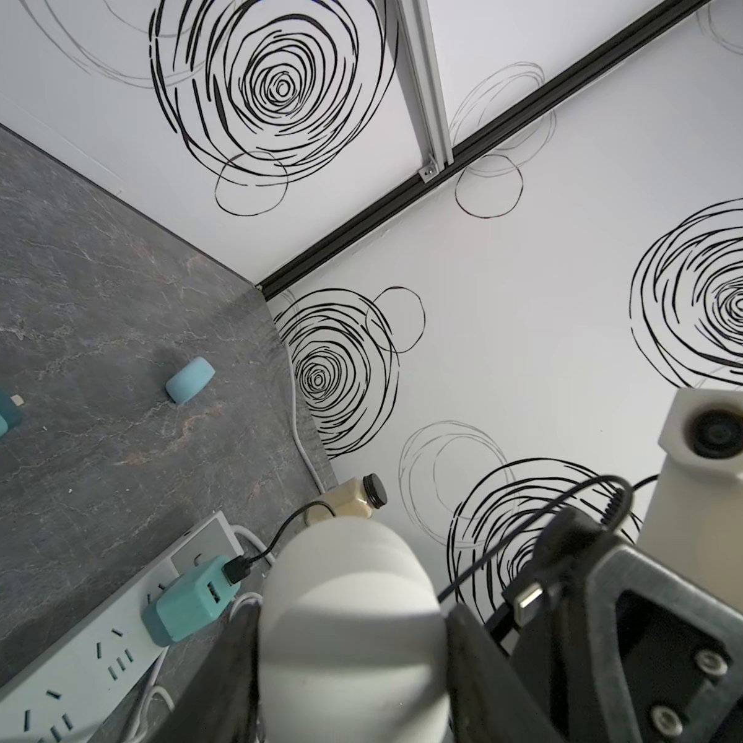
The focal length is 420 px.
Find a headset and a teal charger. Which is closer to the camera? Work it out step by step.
Headset: pixel (351, 616), depth ≈ 8.1 cm
Teal charger: pixel (187, 607), depth ≈ 25.2 cm
Compare the depths: 8.1 < 25.2
Answer: headset
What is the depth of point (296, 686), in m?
0.08
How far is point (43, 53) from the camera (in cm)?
40.1
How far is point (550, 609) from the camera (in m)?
0.11
